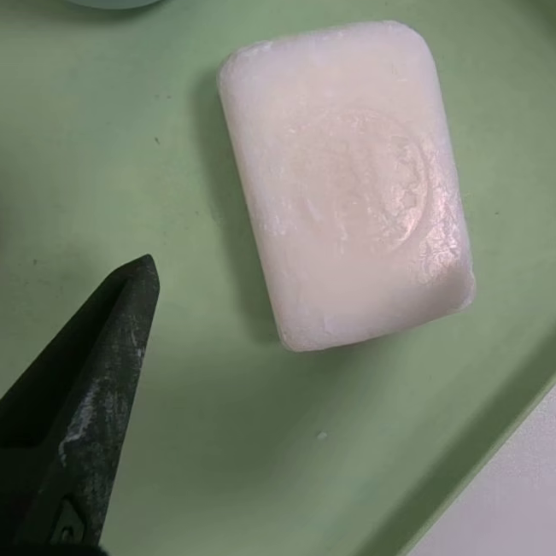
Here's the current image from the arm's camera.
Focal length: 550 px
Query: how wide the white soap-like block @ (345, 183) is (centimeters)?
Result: Close to 5.9 cm.
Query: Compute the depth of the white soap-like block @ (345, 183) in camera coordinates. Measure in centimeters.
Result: About 15.0 cm from the camera.
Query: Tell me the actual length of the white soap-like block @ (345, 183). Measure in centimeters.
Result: 8.4 cm end to end.
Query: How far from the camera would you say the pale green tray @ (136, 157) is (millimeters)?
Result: Roughly 170 mm from the viewpoint.
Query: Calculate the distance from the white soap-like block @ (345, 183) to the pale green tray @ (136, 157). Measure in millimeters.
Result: roughly 68 mm
